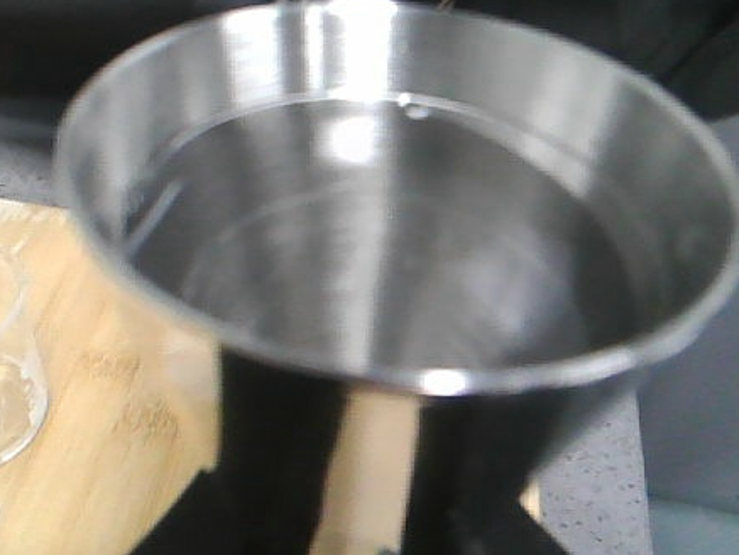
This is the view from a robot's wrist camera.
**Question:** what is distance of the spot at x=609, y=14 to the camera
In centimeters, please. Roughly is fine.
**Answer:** Approximately 20cm.

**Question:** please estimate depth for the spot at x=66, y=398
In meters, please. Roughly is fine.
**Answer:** Somewhere near 0.28m.

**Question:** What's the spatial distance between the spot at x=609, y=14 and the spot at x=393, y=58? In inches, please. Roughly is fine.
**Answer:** Around 4in.

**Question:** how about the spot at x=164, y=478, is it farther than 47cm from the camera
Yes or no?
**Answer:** no

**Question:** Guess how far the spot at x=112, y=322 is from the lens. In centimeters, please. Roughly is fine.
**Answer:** About 30cm.

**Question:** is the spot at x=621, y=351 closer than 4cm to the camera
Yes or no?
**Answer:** no

